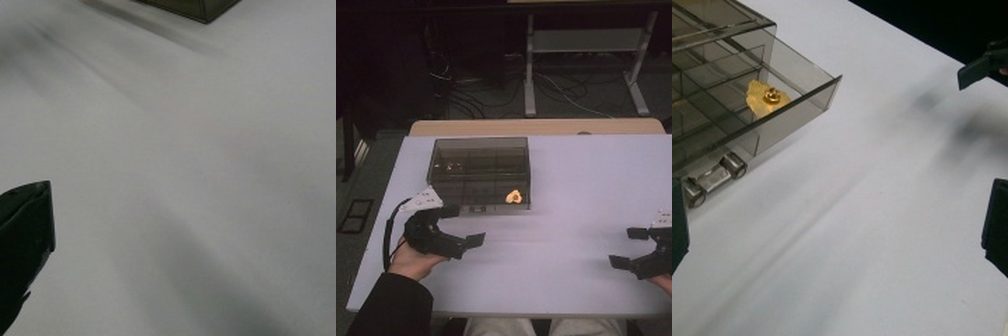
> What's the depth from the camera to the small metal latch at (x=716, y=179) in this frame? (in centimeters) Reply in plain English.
From where the picture was taken, the small metal latch at (x=716, y=179) is about 13.5 centimetres away.
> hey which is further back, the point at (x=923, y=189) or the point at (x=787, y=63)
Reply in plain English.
As for the point at (x=923, y=189) and the point at (x=787, y=63), the farther away is the point at (x=923, y=189).
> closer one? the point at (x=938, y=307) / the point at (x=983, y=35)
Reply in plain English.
Between the point at (x=938, y=307) and the point at (x=983, y=35), the one closer to the camera is the point at (x=938, y=307).
